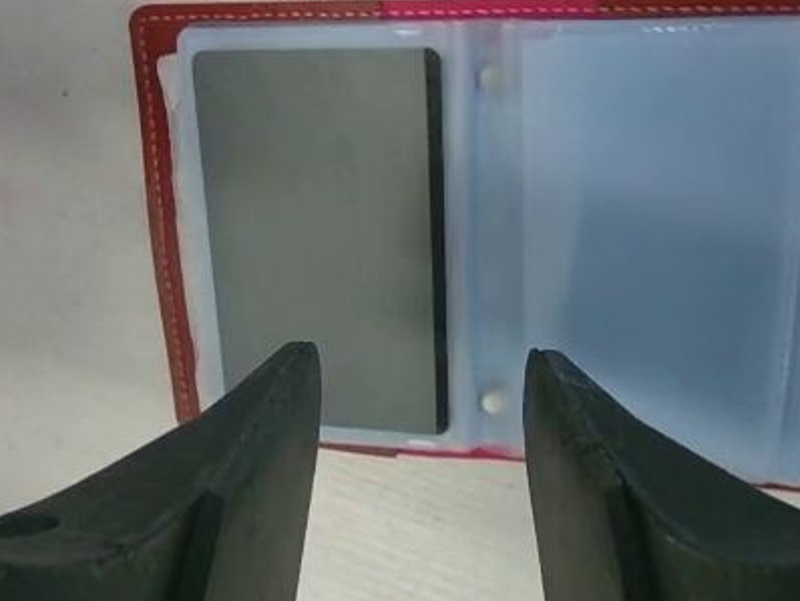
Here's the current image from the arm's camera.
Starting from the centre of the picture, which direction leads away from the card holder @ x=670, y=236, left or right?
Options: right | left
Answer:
left
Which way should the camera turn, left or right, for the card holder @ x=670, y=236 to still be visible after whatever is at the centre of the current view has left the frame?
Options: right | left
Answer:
right
